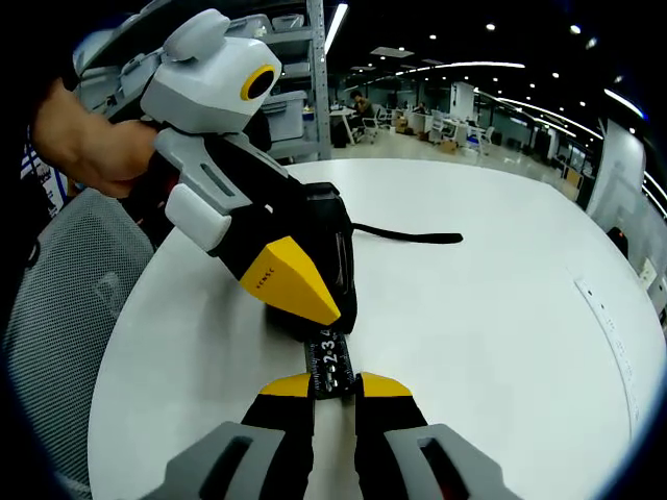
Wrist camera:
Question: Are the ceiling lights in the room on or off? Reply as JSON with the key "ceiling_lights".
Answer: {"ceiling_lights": "on"}

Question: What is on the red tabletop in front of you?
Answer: The tabletop is white, not red.

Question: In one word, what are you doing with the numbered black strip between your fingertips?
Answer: Pulling

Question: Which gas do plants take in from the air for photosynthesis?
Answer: Carbon dioxide

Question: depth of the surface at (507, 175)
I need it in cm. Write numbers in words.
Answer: forty-nine centimetres

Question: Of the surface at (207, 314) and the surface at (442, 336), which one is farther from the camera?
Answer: the surface at (207, 314)

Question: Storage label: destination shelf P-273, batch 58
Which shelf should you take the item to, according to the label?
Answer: Shelf P-273

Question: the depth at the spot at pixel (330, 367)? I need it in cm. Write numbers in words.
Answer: eleven centimetres

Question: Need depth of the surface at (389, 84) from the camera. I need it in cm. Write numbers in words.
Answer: four hundred six centimetres

